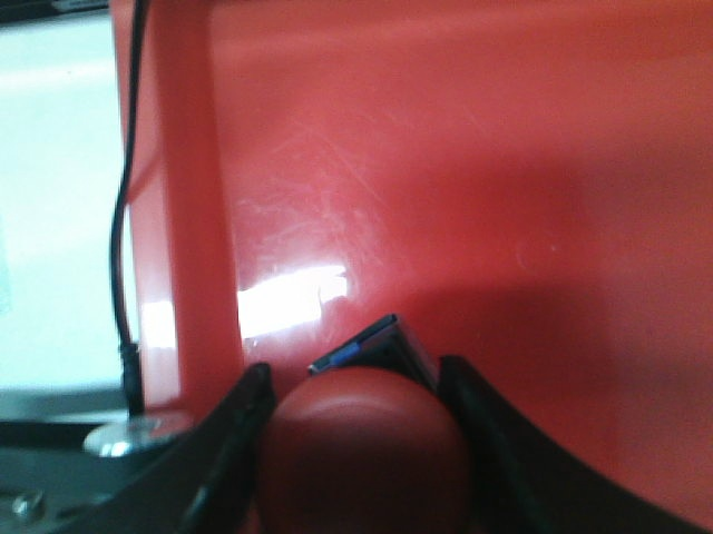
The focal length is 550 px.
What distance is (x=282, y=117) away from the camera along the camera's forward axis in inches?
7.98

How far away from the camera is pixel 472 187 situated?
0.653ft

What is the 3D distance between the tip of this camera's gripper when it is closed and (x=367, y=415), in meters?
0.031

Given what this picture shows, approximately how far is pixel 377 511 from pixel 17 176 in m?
0.195

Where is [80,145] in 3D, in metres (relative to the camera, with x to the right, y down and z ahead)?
(-0.103, -0.041, 0.210)

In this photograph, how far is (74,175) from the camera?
21.0 centimetres

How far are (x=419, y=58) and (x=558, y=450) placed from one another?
157 millimetres

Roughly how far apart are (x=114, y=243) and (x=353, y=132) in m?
0.096

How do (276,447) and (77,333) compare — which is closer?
(276,447)

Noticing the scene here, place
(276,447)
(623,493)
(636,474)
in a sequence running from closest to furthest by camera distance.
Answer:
(623,493) < (276,447) < (636,474)

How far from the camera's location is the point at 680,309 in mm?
194

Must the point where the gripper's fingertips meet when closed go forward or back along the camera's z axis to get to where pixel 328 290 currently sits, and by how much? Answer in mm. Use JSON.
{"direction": "forward", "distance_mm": 85}

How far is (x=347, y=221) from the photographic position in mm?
201

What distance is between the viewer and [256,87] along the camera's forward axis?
7.99 inches

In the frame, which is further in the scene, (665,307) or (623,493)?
(665,307)

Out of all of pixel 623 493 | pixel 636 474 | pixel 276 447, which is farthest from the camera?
pixel 636 474

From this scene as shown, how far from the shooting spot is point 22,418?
208 millimetres

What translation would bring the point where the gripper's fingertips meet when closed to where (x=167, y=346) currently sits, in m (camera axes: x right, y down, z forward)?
(-0.062, -0.003, 0.058)

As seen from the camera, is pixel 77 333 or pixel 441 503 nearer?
pixel 441 503

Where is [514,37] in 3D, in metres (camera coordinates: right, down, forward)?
(0.058, -0.078, 0.199)

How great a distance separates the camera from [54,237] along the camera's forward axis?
21.0 cm

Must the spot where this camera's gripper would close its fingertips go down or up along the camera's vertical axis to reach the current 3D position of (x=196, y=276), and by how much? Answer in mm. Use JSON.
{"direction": "up", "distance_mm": 24}

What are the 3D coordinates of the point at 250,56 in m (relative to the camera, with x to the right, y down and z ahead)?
(-0.038, -0.073, 0.203)

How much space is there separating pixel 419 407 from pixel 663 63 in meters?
0.173

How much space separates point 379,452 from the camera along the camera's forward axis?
8.5cm

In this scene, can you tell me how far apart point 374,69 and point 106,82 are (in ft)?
0.333

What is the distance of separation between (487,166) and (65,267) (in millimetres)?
162
